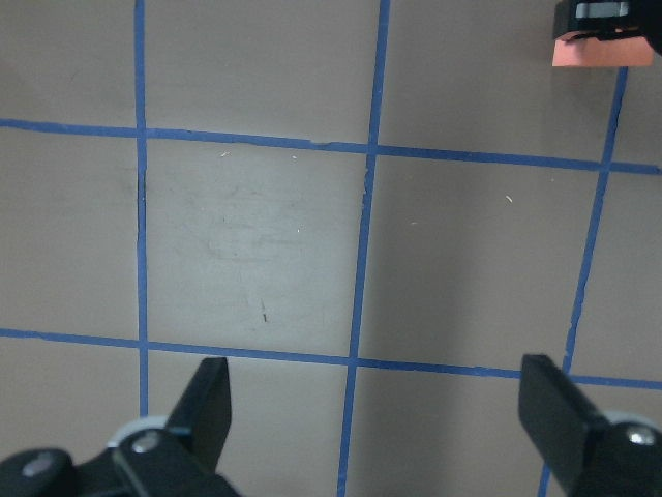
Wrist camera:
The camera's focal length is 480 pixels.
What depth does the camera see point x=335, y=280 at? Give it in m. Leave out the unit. 0.53
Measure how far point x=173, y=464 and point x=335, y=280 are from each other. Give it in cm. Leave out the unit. 44
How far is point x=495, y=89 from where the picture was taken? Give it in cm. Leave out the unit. 48
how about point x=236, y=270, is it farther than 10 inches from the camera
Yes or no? Yes
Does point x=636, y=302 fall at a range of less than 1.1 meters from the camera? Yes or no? Yes
